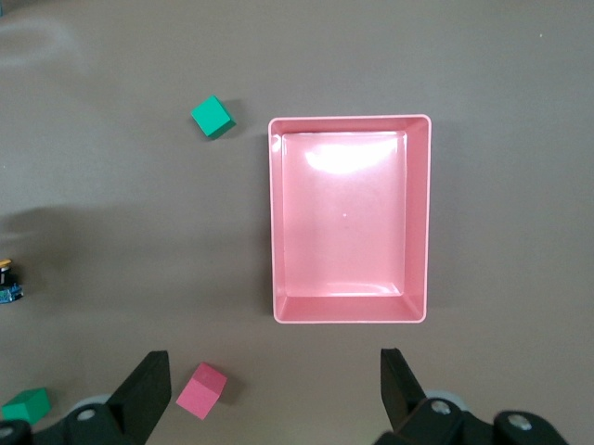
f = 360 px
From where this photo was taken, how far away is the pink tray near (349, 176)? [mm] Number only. 640
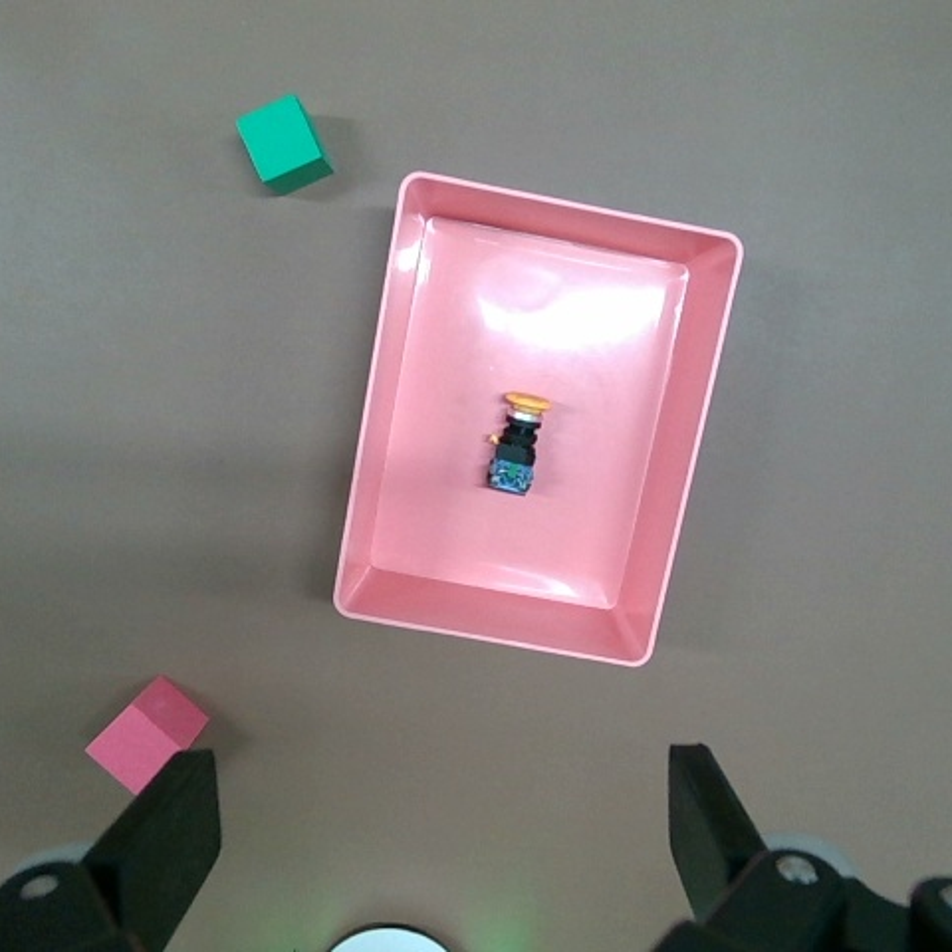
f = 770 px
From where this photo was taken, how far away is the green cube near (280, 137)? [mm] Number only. 567
